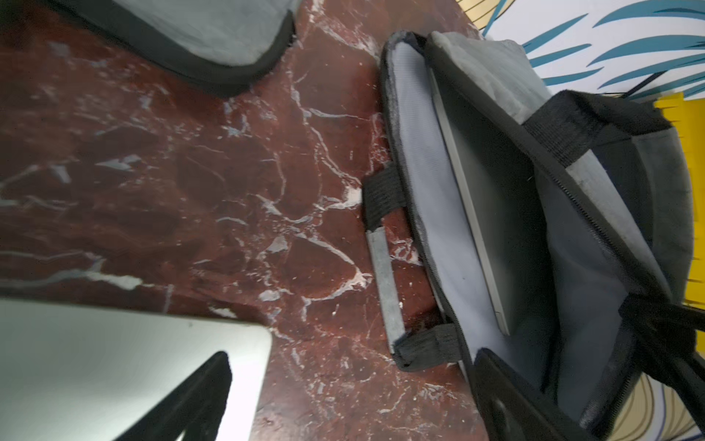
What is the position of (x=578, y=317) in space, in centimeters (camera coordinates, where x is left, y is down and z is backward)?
(-20.2, 8.2, -21.9)

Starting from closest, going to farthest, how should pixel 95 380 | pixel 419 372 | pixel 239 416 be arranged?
pixel 95 380, pixel 239 416, pixel 419 372

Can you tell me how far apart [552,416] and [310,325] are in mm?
143

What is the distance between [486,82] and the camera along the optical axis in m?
0.181

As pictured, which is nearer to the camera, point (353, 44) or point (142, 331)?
point (142, 331)

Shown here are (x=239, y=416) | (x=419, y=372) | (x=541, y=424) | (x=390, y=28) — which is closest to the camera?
(x=541, y=424)

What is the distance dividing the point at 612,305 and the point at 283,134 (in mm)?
279

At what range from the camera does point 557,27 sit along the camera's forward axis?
377mm

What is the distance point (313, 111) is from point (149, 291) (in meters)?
0.154

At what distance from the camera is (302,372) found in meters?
0.171

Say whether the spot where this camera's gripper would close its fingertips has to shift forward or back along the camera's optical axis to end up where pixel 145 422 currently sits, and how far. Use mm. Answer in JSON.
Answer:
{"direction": "back", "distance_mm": 32}

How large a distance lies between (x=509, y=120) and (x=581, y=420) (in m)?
0.205

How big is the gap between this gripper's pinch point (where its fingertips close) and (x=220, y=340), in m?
0.084

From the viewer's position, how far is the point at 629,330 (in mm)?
167

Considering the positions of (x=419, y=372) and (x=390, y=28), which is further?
(x=390, y=28)

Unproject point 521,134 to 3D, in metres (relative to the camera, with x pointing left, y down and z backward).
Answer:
(-0.113, -0.053, -0.165)

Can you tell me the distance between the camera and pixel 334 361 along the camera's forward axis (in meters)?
0.186

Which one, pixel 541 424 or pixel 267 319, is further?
pixel 267 319

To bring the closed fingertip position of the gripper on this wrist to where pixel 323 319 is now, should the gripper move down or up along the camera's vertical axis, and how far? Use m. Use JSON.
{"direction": "down", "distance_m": 0.019}

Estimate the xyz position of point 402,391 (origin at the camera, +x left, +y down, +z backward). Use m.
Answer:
(-0.045, 0.143, -0.220)

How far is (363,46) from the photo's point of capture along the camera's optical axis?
232 mm

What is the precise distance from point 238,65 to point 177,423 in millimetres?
151

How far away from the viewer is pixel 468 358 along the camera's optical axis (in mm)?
208

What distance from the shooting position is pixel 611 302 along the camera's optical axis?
0.625 ft

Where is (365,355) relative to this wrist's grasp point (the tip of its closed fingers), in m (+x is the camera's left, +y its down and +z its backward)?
(-0.011, 0.053, -0.107)

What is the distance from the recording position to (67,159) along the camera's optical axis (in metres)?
0.118

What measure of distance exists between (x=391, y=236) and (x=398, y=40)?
0.523 feet
